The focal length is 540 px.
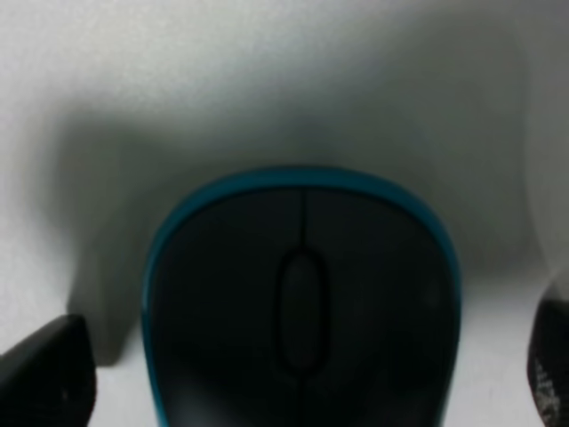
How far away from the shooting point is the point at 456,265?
0.115m

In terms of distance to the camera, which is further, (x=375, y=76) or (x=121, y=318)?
(x=121, y=318)

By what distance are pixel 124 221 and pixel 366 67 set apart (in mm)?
60

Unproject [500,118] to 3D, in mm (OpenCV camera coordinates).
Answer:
(42, -18, 106)

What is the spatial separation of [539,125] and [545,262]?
0.108 ft

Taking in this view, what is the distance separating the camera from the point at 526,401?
0.467 feet

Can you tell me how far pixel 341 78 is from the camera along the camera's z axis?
10.3 centimetres

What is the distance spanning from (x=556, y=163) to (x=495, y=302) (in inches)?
1.40

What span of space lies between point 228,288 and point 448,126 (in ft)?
0.174

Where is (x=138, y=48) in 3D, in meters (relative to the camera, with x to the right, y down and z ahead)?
(-0.027, -0.030, 0.100)

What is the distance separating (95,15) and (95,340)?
3.05 inches

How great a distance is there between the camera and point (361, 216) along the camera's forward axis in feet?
0.323

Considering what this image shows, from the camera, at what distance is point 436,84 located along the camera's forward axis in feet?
0.338

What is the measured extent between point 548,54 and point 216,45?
61mm

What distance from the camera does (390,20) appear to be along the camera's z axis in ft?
0.321

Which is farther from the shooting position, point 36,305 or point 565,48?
point 36,305

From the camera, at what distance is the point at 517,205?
0.115m

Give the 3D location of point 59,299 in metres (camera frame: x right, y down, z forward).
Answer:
(-0.053, 0.021, 0.129)

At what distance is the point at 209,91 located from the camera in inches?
4.11

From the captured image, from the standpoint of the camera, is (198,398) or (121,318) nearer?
(198,398)

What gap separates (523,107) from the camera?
0.344ft
